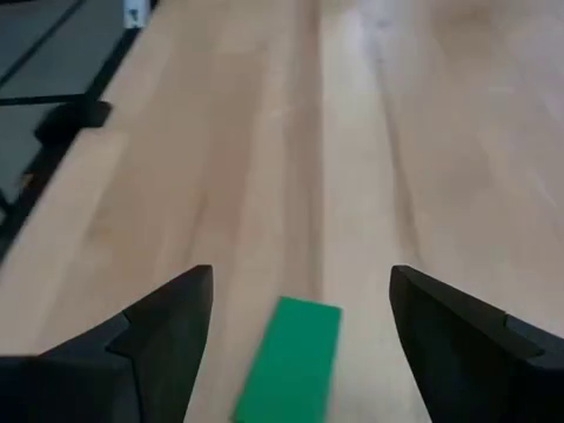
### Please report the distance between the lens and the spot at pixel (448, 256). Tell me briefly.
The spot at pixel (448, 256) sits 18.6 cm from the camera.

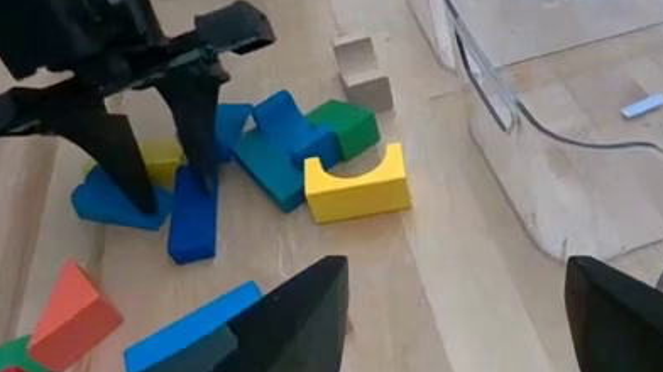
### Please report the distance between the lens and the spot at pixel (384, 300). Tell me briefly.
The spot at pixel (384, 300) sits 30.2 cm from the camera.

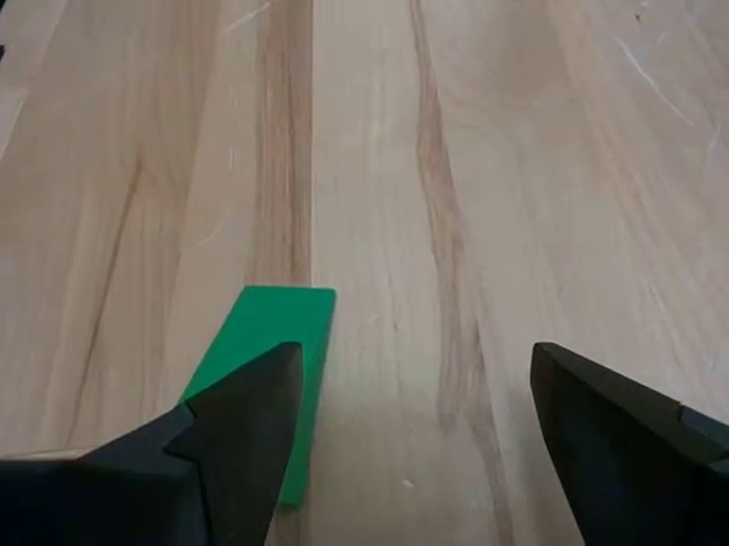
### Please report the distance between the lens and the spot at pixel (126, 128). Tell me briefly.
The spot at pixel (126, 128) sits 20.3 cm from the camera.

